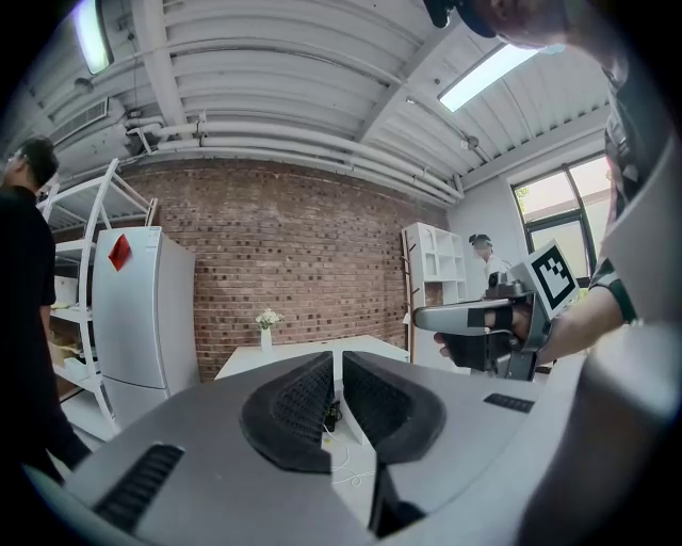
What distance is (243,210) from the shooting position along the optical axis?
1304mm

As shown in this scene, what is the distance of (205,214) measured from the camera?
115.9cm

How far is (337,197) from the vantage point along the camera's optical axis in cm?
171.3

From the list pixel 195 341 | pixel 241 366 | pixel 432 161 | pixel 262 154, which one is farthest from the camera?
pixel 432 161

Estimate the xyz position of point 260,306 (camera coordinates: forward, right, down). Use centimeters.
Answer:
(127.3, -67.2, 29.3)

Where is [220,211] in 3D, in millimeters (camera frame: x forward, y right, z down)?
(1218, -1088, -553)

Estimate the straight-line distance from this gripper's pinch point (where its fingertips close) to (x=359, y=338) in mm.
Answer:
1504

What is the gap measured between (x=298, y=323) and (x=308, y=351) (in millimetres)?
301

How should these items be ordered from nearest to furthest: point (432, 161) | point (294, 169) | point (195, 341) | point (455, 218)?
point (195, 341) < point (294, 169) < point (432, 161) < point (455, 218)

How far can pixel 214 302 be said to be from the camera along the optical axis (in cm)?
112.6

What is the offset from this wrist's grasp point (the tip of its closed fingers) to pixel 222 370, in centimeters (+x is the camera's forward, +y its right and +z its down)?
(61.0, -68.5, 51.5)

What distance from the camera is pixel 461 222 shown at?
7.741 ft

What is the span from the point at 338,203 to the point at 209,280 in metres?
1.48

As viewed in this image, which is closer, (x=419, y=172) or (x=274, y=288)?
(x=274, y=288)

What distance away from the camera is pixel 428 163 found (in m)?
2.00

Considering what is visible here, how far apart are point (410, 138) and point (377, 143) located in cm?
44.1

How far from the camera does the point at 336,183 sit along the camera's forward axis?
173.6cm

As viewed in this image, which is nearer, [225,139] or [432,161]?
[225,139]

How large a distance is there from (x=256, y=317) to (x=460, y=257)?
268.3cm

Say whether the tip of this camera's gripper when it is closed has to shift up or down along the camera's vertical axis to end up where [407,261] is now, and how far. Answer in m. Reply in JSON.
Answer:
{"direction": "up", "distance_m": 0.154}

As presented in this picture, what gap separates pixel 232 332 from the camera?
1.15 m

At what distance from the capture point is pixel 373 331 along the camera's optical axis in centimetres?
166.1

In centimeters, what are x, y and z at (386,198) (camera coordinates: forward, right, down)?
(202.1, 63.3, -99.5)

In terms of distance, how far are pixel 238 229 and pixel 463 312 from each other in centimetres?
158.6

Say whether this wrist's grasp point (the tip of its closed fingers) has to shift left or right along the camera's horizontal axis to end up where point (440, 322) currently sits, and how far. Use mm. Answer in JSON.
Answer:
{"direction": "right", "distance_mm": 106}

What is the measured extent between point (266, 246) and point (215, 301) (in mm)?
641

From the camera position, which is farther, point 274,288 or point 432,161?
point 432,161
